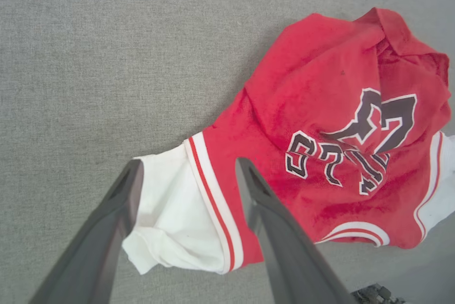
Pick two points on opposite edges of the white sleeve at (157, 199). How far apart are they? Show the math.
True span ≈ 9.0 cm
Edge pixels: (144, 156), (178, 267)
Span in pixels = sqrt((178 - 144)^2 + (267 - 156)^2) = 116 px
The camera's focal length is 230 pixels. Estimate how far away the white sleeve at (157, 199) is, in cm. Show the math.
Depth = focal length * true span / span in pixels = 230 * 9.0 / 116 = 17.8 cm
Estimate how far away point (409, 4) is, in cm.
34.2
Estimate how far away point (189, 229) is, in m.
0.19
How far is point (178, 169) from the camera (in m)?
0.20
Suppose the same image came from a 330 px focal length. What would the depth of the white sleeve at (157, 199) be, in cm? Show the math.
Depth = focal length * true span / span in pixels = 330 * 9.0 / 116 = 25.6 cm
